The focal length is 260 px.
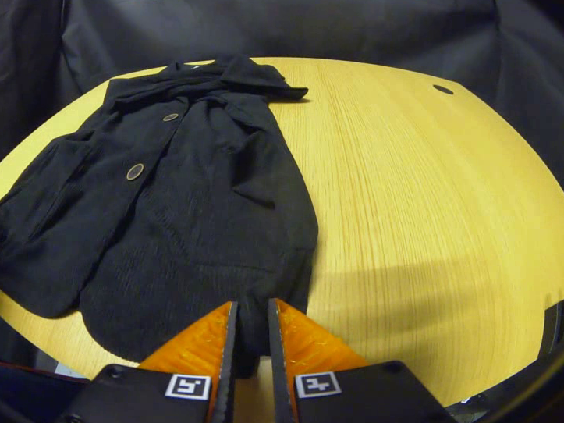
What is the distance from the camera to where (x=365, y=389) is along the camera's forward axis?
5.8 centimetres

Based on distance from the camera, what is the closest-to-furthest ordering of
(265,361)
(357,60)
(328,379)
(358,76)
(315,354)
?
(328,379) → (315,354) → (265,361) → (358,76) → (357,60)

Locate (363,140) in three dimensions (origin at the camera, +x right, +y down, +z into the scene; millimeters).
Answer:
(97, -93, 281)

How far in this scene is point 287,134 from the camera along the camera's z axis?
28.6cm

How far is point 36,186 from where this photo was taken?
0.655 feet

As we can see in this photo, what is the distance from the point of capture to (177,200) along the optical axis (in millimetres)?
206

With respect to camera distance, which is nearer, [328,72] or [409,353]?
[409,353]

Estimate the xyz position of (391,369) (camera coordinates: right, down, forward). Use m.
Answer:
(0.041, 0.060, 0.067)

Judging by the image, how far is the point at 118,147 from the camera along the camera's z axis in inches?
10.04

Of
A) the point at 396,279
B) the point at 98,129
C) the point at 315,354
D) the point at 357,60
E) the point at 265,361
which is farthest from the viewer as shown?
the point at 357,60

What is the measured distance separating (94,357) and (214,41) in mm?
911

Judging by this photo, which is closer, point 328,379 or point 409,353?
point 328,379

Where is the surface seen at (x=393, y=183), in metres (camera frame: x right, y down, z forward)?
(0.108, -0.031, 0.230)

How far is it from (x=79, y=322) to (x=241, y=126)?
0.906 ft

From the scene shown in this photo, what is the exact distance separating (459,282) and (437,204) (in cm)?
8.9

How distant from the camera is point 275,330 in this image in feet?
0.348

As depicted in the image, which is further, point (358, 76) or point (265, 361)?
point (358, 76)

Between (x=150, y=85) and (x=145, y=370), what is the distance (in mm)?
431

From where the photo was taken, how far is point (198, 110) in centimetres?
30.0

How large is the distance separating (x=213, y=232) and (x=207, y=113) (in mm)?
208

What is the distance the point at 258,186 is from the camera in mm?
216

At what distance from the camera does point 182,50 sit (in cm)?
65.5

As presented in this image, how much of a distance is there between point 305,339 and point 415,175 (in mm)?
219
